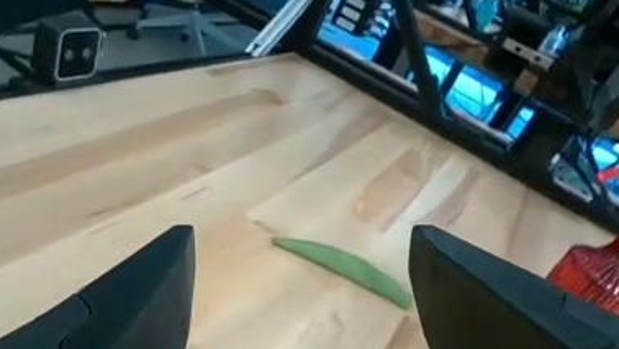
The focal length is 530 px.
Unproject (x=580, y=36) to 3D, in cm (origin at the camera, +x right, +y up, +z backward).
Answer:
(25.7, 13.1, -52.4)

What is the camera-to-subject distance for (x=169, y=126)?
0.450 meters

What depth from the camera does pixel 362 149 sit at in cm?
58.3

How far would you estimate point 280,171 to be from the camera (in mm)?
466

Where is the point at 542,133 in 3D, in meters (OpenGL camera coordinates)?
(0.290, 0.052, -0.688)

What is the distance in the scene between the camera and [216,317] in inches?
11.51

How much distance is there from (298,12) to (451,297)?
2.270 ft

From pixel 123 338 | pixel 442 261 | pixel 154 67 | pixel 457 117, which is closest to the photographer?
pixel 123 338

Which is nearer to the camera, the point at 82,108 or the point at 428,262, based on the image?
the point at 428,262

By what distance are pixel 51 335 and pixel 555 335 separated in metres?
0.060

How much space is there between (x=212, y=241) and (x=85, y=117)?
157 mm

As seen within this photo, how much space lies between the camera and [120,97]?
459 mm

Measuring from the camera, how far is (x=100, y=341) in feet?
0.195

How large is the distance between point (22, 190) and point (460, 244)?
292 mm

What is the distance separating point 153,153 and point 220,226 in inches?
3.53

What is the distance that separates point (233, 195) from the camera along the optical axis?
0.402 m

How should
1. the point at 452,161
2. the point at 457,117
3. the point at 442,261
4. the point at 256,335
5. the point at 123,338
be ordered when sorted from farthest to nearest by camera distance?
the point at 457,117 → the point at 452,161 → the point at 256,335 → the point at 442,261 → the point at 123,338

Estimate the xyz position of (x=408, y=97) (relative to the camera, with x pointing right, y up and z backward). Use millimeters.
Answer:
(138, 109, -763)

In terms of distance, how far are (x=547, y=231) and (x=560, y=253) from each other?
43mm

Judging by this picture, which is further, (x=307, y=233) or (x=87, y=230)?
(x=307, y=233)

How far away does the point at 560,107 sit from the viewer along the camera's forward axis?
19.86 inches

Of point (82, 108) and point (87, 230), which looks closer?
point (87, 230)

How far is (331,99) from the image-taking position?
689mm
